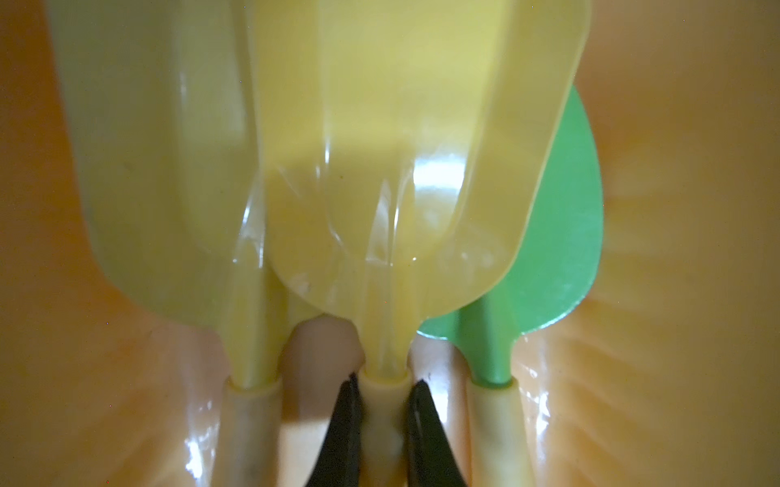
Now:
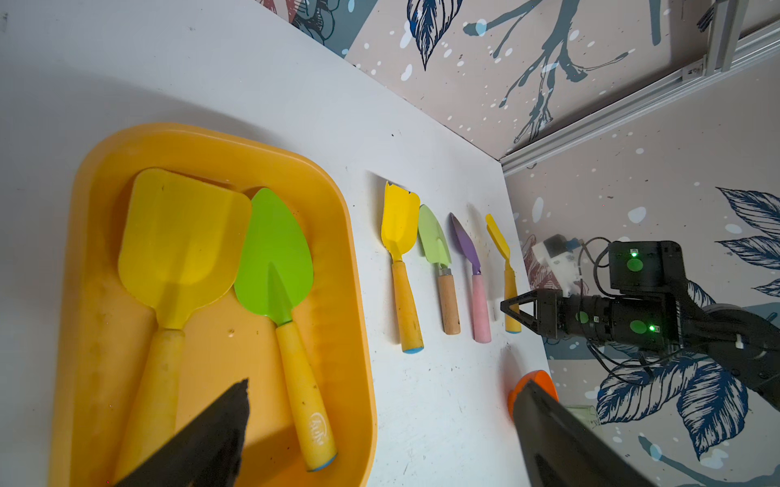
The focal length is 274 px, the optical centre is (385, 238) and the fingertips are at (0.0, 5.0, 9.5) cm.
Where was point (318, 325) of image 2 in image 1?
[581, 387]
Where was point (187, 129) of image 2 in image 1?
out of view
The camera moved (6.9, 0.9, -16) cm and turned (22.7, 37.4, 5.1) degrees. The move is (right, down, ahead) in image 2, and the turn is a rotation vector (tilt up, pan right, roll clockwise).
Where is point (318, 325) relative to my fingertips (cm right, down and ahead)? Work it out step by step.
Same point in image 1: (581, 387)
Lens distortion: small
Corrected for the turn = (581, 387) rotated by (-22.7, -37.4, -5.1) degrees = (414, 495)
Disparity in y = 495 - 325 = 170 px
Pixels from centre = 495 - 238 = 257 px
Depth = (focal length × move down - pixels from centre × move ahead) / disparity = (274 × 0.9 - 257 × (-16)) / 170 = (246.6 - (-4112)) / 170 = 4358.6 / 170 = 25.6 cm
Right of the camera ≈ -6.2 cm
Down from the camera ≈ 7.7 cm
From the fingertips = (right, down, depth) - fingertips = (-6.2, 7.7, 25.6) - (0.0, 5.0, 9.5) = (-6.2, 2.7, 16.1) cm
Is that point where the fingertips would close? no
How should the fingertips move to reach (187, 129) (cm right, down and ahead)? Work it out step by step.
Same point in image 1: out of view, so can't triangulate
Depth by eye ≈ 16.7 cm
Right of the camera ≈ -12.1 cm
Down from the camera ≈ -6.2 cm
From the fingertips = (right, down, depth) - fingertips = (-12.1, -6.2, 16.7) - (0.0, 5.0, 9.5) = (-12.1, -11.2, 7.2) cm
Is that point where the fingertips would close? no
